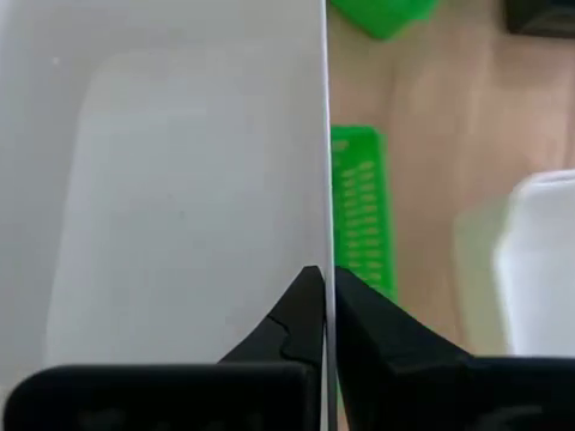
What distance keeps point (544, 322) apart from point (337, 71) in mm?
247

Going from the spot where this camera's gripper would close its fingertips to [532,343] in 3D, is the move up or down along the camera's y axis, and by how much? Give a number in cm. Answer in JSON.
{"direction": "down", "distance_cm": 7.6}

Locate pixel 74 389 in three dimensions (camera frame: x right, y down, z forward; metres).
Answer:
(-0.019, 0.016, 0.035)

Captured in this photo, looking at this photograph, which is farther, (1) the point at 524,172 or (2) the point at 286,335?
(1) the point at 524,172

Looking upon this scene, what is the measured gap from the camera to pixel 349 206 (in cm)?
25.6

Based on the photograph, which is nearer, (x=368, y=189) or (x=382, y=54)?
(x=368, y=189)

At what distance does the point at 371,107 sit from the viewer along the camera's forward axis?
300 millimetres

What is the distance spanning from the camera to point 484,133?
0.312 metres

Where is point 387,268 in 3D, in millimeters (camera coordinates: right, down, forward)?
(59, 31, 228)

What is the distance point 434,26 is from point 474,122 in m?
0.085

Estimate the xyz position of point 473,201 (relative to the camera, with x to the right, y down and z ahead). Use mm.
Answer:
(147, -11, 306)

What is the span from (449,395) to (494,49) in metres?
0.357

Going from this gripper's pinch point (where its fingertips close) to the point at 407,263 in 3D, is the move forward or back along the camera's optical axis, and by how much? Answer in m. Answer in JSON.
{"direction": "forward", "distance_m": 0.181}

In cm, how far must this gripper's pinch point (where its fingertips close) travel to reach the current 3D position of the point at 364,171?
14.4

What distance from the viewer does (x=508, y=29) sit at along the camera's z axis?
12.71 inches

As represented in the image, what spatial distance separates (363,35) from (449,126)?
9.9 centimetres

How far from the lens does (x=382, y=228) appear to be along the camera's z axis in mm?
231

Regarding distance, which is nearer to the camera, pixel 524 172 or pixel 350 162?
pixel 350 162

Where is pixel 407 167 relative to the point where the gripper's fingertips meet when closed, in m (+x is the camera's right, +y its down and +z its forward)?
(0.082, -0.056, 0.190)

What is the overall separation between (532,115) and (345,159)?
0.186 metres

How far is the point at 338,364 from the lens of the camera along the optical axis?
8.8 cm

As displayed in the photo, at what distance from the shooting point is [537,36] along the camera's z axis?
0.330 m

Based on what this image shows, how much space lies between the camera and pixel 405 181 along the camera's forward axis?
29.7 centimetres

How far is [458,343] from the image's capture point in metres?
0.289

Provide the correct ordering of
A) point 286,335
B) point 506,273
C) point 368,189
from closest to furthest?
point 286,335 → point 368,189 → point 506,273

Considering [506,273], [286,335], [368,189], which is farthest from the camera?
[506,273]

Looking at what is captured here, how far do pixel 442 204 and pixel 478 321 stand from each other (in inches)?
3.62
